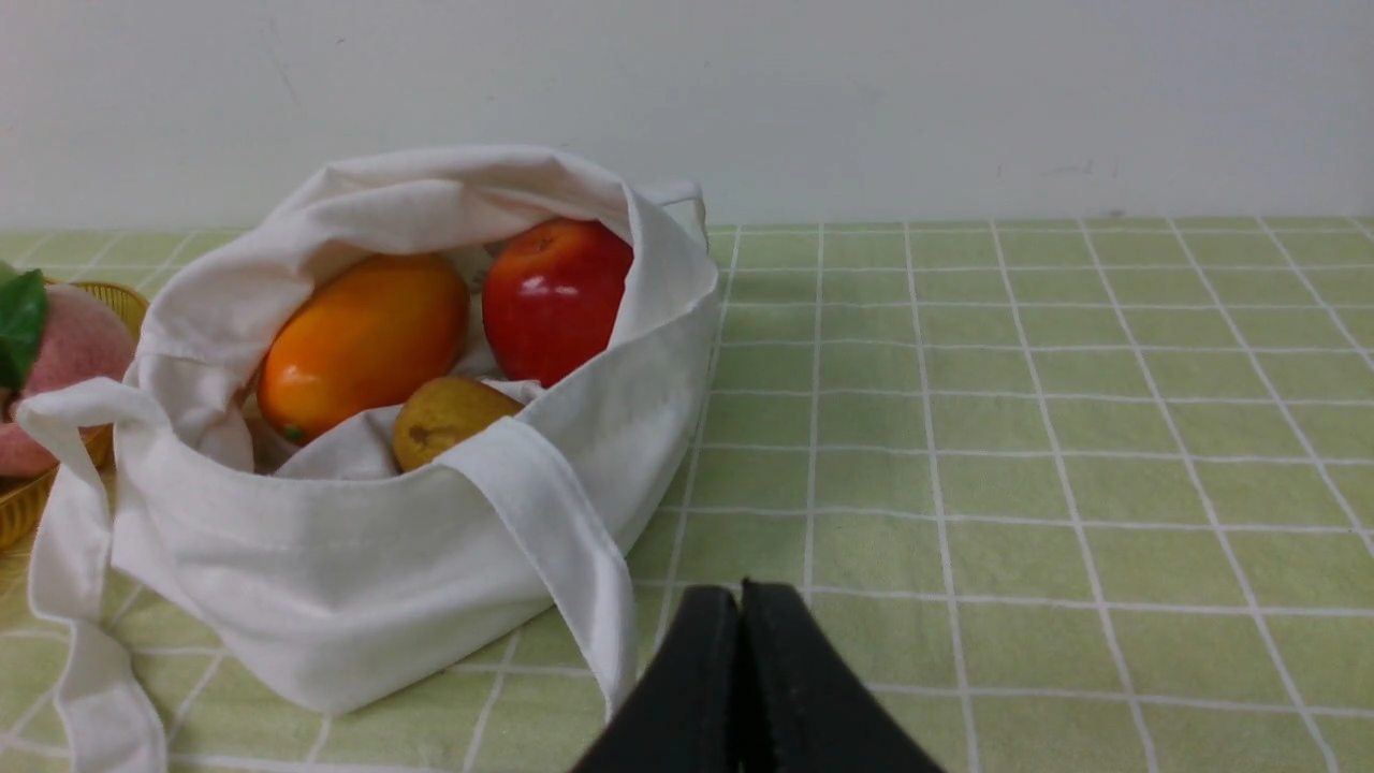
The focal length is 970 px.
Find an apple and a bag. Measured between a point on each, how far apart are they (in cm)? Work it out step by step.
Apple: at (554, 294), depth ≈ 38.6 cm
Bag: at (355, 581), depth ≈ 27.8 cm
Difference across the image ≈ 10.2 cm
Depth difference = 38.6 - 27.8 = 10.8 cm
Straight-line distance = sqrt(difference across the image^2 + depth difference^2) = sqrt(10.2^2 + 10.8^2) = 14.9 cm
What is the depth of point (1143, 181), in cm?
53.2
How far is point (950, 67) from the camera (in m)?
0.51
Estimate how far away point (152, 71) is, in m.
0.56
